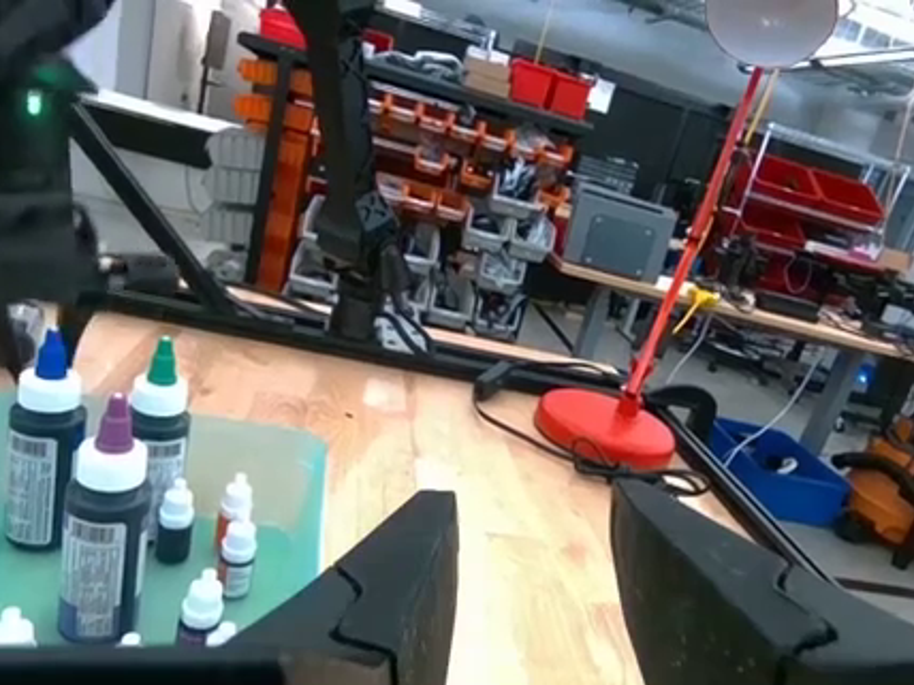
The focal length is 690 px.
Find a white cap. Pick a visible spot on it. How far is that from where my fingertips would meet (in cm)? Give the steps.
Where the fingertips would meet: at (535, 504), depth ≈ 10.9 cm
White cap: at (201, 607), depth ≈ 31.2 cm
Forward = object depth − fingertip depth = 31.2 − 10.9 = 20.3 cm
Right of the fingertips ≈ -13.2 cm
Down from the fingertips ≈ 8.1 cm
Distance = √(forward² + right² + down²) = √(20.3² + (-13.2)² + 8.1²) = 25.5 cm
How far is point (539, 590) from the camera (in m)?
0.449
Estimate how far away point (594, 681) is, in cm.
38.1
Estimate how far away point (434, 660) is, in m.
0.079
